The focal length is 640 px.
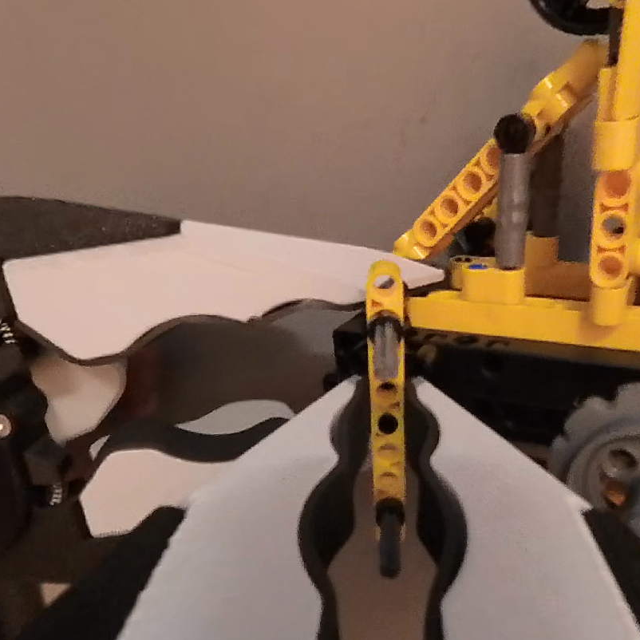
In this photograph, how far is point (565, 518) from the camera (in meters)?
0.086

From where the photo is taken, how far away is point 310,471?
101 mm

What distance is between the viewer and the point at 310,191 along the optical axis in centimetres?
24.7

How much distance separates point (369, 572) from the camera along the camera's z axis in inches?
12.00

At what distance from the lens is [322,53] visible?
0.756 feet

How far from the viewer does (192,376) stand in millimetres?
286

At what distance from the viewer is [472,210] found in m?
0.160
